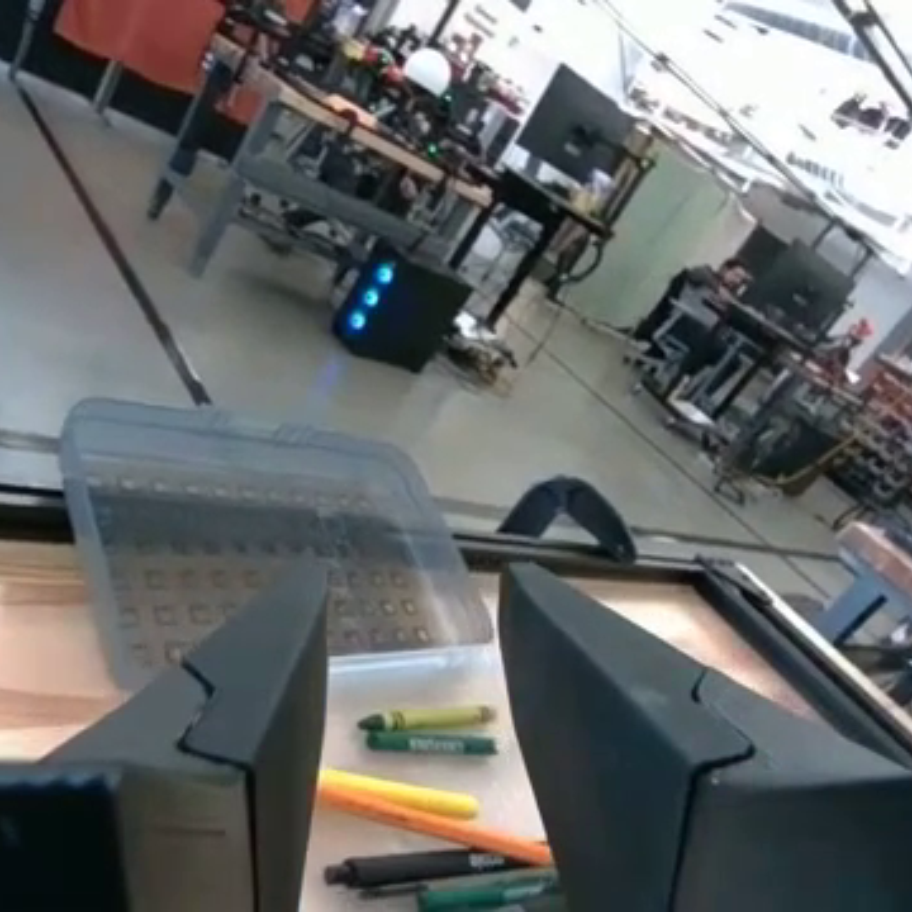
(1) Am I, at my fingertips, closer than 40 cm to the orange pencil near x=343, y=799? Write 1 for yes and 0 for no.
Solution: 1
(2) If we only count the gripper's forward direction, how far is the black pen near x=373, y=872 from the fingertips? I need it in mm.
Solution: ~134 mm
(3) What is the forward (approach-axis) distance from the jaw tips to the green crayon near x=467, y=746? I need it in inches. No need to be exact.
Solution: ~9 in
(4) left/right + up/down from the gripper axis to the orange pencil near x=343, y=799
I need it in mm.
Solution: Left: 14 mm; down: 179 mm
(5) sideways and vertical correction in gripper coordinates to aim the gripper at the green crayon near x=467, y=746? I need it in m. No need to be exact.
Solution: Right: 0.04 m; down: 0.20 m
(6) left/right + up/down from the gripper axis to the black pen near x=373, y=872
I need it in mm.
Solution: Left: 3 mm; down: 188 mm
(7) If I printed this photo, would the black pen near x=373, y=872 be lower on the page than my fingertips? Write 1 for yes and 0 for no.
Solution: 1
